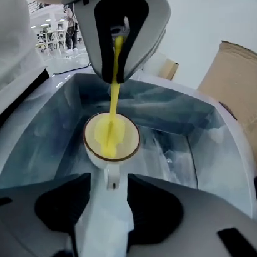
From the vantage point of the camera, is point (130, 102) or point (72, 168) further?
point (130, 102)

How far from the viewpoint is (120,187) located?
0.169m

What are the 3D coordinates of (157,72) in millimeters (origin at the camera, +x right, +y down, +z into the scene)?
(310, -552, 876)

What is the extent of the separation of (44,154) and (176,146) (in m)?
0.312

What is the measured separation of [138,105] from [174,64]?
0.710m

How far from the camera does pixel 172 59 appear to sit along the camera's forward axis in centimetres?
70.8

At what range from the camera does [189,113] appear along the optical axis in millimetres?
230

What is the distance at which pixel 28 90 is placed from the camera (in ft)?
0.307

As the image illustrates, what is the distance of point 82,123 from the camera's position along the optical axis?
0.739 ft

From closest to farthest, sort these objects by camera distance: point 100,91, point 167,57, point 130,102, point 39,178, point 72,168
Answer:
1. point 39,178
2. point 72,168
3. point 100,91
4. point 130,102
5. point 167,57

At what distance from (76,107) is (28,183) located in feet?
0.576

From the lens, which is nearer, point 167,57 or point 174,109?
point 174,109

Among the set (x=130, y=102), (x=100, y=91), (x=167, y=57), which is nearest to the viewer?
(x=100, y=91)

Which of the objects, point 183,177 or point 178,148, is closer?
point 183,177

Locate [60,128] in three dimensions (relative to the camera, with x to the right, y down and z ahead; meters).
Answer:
(-0.121, 0.000, 0.143)

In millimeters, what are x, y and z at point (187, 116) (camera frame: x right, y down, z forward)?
(155, -32, 235)

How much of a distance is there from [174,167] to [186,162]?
0.170 ft

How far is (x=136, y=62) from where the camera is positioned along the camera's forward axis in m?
0.071

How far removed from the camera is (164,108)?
22.3 centimetres

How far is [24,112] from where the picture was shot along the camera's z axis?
0.076 metres

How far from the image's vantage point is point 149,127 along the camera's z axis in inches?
10.99

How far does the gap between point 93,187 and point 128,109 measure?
0.191m

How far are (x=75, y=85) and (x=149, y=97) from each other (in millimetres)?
160
